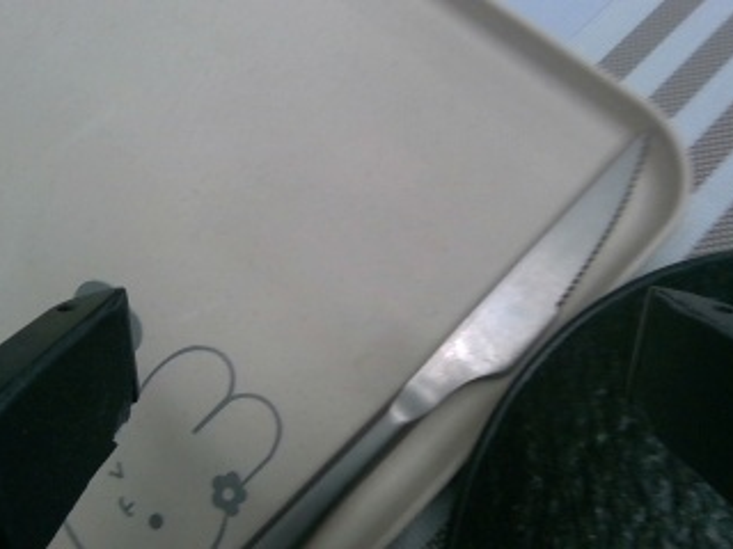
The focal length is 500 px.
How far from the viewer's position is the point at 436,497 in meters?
0.146

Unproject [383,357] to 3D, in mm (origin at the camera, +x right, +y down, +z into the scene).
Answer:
(5, 27, 163)

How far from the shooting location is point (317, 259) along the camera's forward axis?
0.569 feet

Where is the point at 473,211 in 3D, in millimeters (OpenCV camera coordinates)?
(37, -22, 178)

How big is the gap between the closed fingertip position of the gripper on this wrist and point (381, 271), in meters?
0.060

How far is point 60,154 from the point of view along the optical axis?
0.612 ft

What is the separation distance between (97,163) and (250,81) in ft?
0.223

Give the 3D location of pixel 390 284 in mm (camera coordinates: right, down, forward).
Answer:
(8, 4, 171)

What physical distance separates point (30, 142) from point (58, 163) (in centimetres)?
1.6

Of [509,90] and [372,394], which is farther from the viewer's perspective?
[509,90]

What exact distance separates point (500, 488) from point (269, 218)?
0.113 metres

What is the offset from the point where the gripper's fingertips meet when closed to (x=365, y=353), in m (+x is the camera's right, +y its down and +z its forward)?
(-0.002, 0.019, 0.051)

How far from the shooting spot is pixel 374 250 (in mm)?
174

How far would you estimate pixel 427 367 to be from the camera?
16.1 centimetres

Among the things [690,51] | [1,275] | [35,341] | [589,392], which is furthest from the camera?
[690,51]

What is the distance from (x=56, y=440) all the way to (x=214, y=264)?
0.367 ft

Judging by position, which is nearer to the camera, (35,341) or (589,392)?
(35,341)

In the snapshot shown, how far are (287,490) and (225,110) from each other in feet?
0.460

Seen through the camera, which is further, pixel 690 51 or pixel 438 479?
pixel 690 51

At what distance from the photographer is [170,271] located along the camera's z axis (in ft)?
0.565

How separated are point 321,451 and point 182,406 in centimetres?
4.8

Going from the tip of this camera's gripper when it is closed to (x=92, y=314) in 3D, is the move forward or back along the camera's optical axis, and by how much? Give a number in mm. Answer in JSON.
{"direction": "back", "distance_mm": 36}

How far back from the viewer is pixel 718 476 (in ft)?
0.254

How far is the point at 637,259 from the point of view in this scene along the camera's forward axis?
0.534 feet

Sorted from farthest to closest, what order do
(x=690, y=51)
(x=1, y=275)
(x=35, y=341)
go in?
(x=690, y=51)
(x=1, y=275)
(x=35, y=341)

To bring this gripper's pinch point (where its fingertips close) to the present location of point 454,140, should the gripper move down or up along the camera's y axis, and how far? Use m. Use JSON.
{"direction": "up", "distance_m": 0.056}

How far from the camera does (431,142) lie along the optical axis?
18.6 cm
